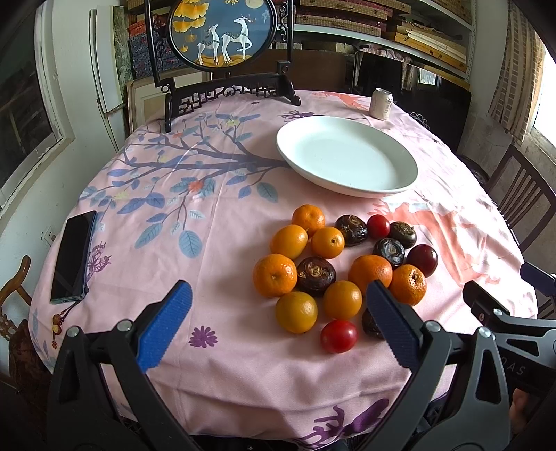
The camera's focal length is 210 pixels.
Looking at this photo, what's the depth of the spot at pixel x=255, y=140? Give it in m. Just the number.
0.398
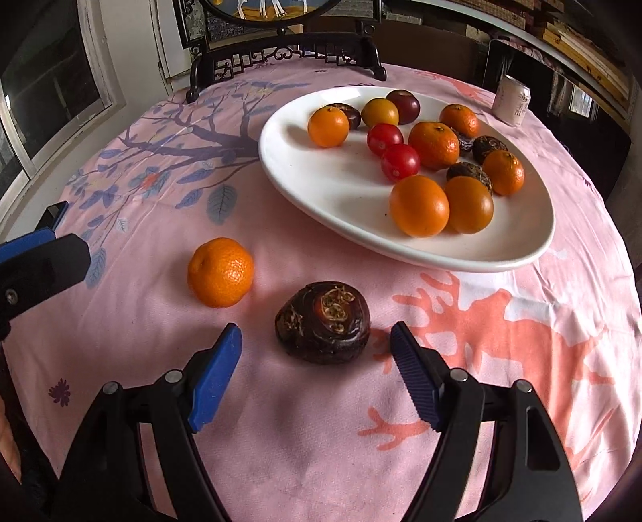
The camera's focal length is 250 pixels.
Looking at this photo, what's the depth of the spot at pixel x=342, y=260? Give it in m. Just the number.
0.147
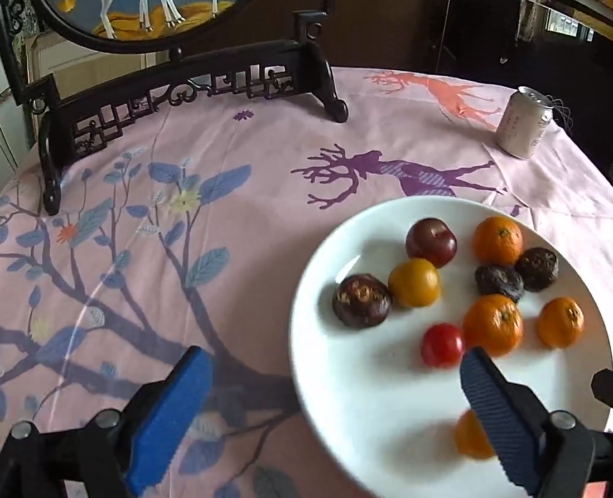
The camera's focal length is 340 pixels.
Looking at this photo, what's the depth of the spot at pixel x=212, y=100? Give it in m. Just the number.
0.448
